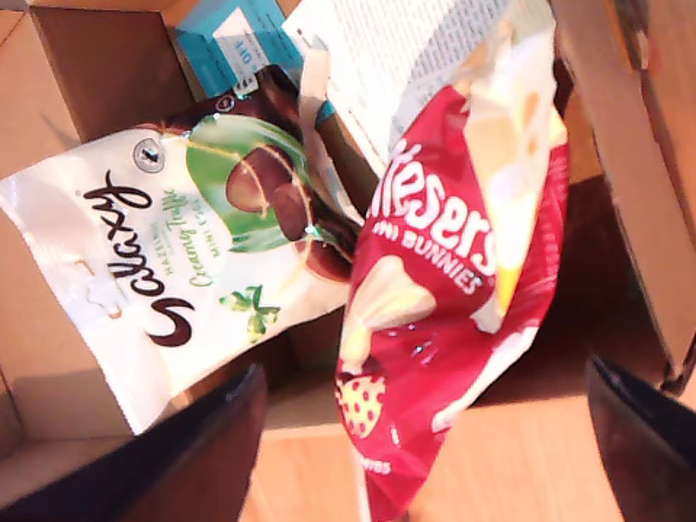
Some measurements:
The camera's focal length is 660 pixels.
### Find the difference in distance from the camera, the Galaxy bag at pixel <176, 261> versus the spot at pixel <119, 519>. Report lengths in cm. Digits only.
18.9

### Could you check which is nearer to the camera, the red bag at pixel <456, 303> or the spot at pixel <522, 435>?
red bag at pixel <456, 303>

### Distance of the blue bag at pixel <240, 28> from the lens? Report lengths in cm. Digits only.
29.5

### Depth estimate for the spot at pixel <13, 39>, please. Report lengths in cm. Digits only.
28.7

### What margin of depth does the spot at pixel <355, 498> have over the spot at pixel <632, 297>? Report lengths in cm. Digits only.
12.2

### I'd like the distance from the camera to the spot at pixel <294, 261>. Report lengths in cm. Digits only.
25.9

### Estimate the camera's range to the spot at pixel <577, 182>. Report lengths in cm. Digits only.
22.8

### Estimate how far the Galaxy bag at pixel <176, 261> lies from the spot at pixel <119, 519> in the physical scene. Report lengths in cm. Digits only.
19.6

